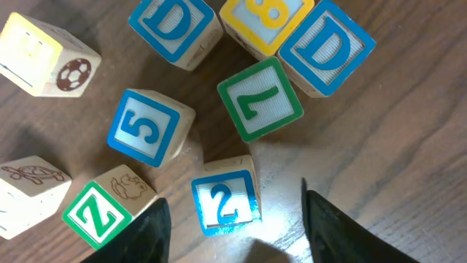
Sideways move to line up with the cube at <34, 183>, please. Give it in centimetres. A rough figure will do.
left: 11 centimetres
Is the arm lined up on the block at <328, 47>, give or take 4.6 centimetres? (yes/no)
no
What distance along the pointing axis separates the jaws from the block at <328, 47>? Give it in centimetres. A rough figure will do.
approx. 4 centimetres
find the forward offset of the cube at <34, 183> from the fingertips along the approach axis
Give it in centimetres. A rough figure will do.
approx. 4 centimetres
